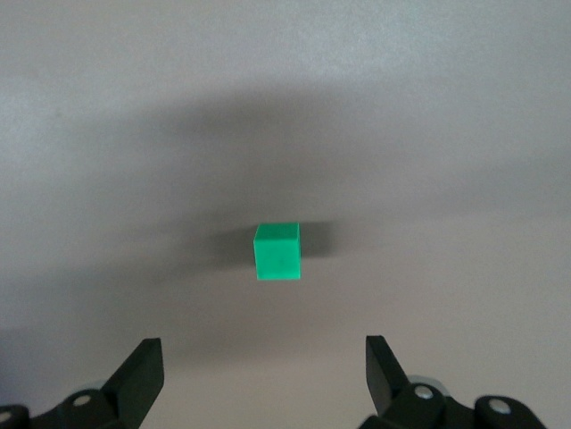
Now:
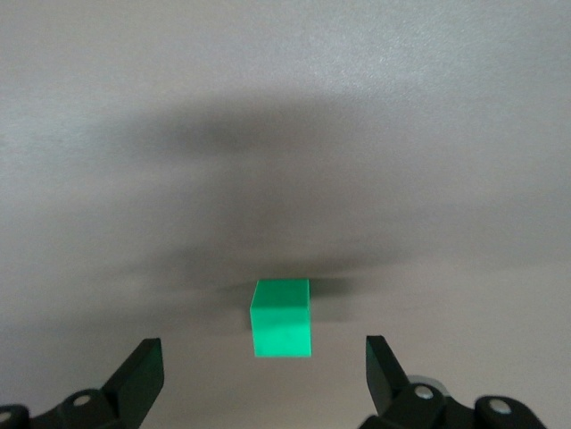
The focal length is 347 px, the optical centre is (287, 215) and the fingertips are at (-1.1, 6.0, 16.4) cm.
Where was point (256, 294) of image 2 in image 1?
[258, 232]
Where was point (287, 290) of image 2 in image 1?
[283, 229]
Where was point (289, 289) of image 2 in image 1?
[284, 228]
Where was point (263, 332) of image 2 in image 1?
[263, 259]
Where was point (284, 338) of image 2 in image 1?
[279, 264]
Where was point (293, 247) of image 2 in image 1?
[289, 197]
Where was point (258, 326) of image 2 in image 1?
[259, 254]
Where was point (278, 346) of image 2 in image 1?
[275, 270]
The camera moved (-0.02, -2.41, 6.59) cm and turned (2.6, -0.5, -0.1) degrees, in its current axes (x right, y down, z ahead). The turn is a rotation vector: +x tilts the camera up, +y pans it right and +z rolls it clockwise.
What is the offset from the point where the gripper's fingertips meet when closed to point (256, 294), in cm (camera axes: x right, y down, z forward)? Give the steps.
Same point in image 1: (258, 232)
Lens distortion: small
With the camera's turn undone = (258, 232) rotated by (-2.6, 0.5, 0.1) degrees = (261, 248)
Disparity in y = 248 - 294 = -46 px
Pixels from centre = 248 - 215 = 33 px
Depth = (focal length * move down - pixels from centre * move ahead) / disparity = (347 * (-2.41) - 33 * 6.59) / (-46) = (-836.27 - 217.47) / (-46) = -1053.74 / (-46) = 22.9 cm
Right of the camera = (x - centre x) * depth / focal length = (256 - 287) * 22.9 / 347 = -2.0 cm
Down from the camera = (y - centre y) * depth / focal length = (294 - 215) * 22.9 / 347 = 5.2 cm
From the fingertips = (right, down, depth) - fingertips = (-2.0, 5.2, 22.9) - (-1.1, 6.0, 16.4) = (-0.9, -0.8, 6.5) cm
Between the fingers? no
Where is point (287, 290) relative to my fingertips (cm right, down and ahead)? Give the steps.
Same point in image 1: (283, 229)
Lens distortion: small
With the camera's turn undone = (283, 229) rotated by (-2.6, 0.5, 0.1) degrees = (286, 245)
Disparity in y = 245 - 290 = -45 px
Pixels from centre = 245 - 215 = 30 px
Depth = (focal length * move down - pixels from centre * move ahead) / disparity = (347 * (-2.41) - 30 * 6.59) / (-45) = (-836.27 - 197.7) / (-45) = -1033.97 / (-45) = 23.0 cm
Right of the camera = (x - centre x) * depth / focal length = (287 - 287) * 23.0 / 347 = 0.0 cm
Down from the camera = (y - centre y) * depth / focal length = (290 - 215) * 23.0 / 347 = 5.0 cm
From the fingertips = (right, down, depth) - fingertips = (0.0, 5.0, 23.0) - (-1.1, 6.0, 16.4) = (1.1, -1.0, 6.6) cm
Between the fingers? no
